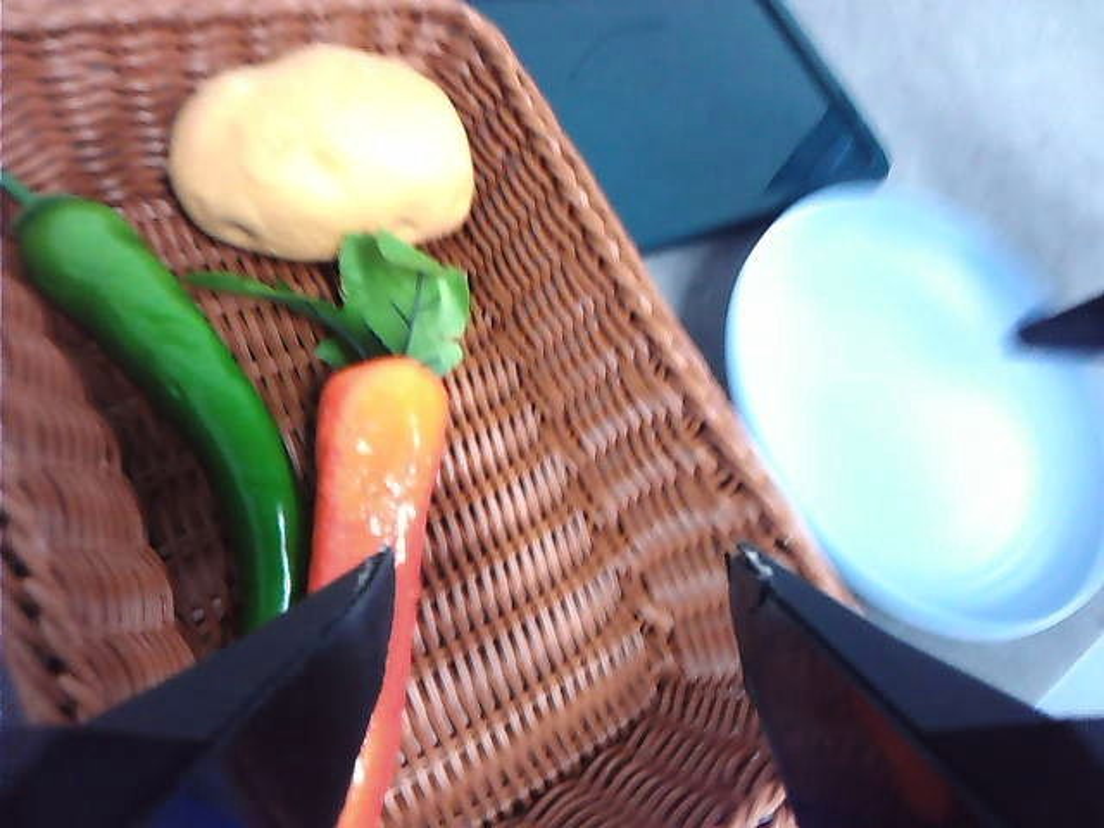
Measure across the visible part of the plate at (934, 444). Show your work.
True size ~ 22.1 cm
Edge pixels: (812, 197), (1041, 628)
Size in pixels = sqrt((1041 - 812)**2 + (628 - 197)**2) = 488 px
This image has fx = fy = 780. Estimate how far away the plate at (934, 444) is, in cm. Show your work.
Distance = focal length * true size / size in pixels = 780 * 22.1 / 488 = 35.3 cm
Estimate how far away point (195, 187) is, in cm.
23.3
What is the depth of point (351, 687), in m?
0.09
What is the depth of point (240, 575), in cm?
21.5
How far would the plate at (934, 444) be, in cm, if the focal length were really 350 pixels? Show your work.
Distance = focal length * true size / size in pixels = 350 * 22.1 / 488 = 15.9 cm
